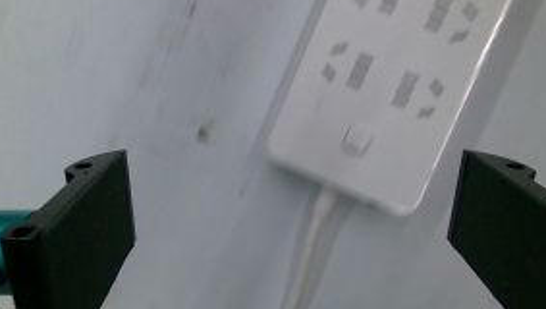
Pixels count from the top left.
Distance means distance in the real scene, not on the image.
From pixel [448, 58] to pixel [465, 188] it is 13 cm.
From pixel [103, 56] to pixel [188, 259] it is 14 cm.
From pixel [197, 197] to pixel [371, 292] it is 12 cm.
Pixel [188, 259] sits 26 cm from the camera.
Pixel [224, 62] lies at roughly 25 cm from the camera.
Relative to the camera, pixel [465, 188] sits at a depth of 11 cm.
